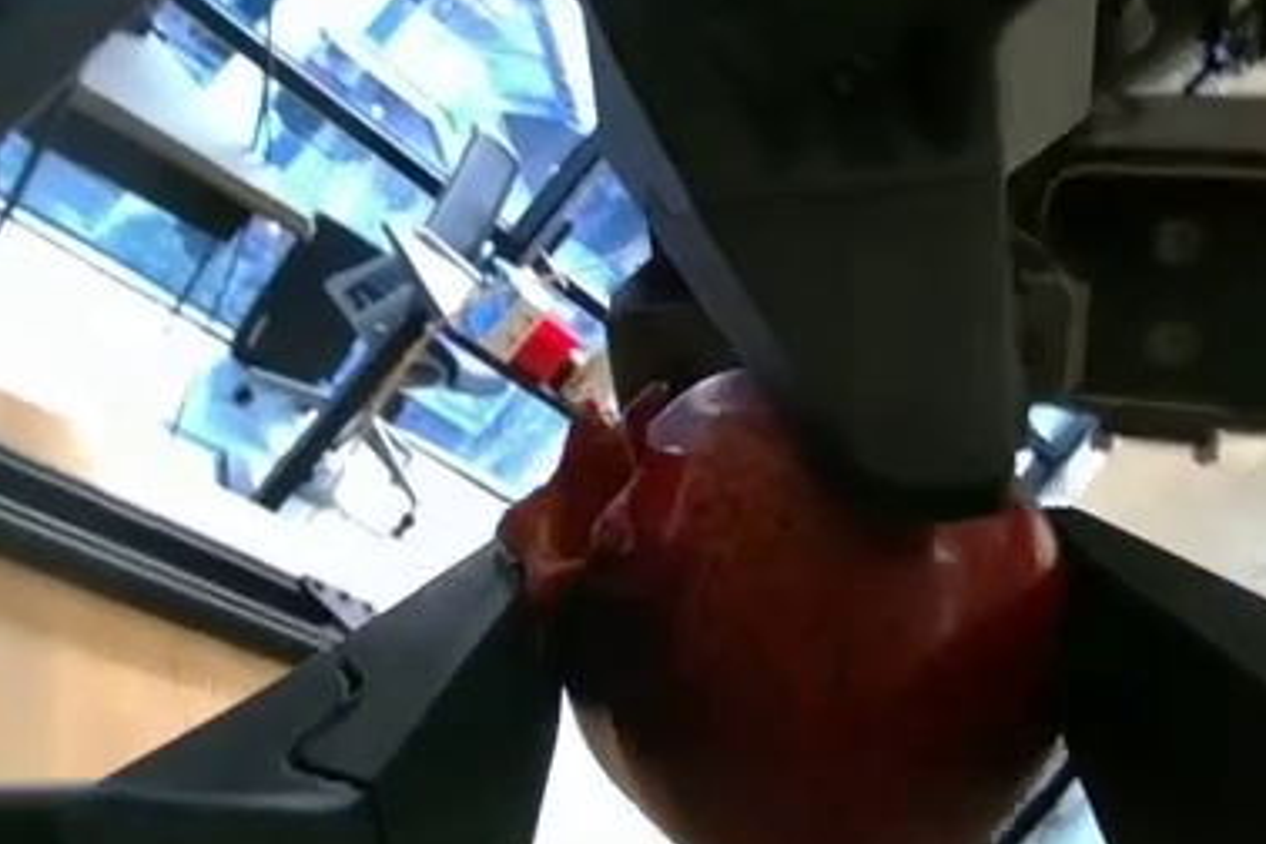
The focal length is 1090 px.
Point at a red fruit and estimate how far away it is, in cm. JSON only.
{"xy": [802, 641], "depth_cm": 8.4}
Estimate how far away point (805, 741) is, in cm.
8.4
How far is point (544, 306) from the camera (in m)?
2.353
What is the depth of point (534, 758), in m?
0.090
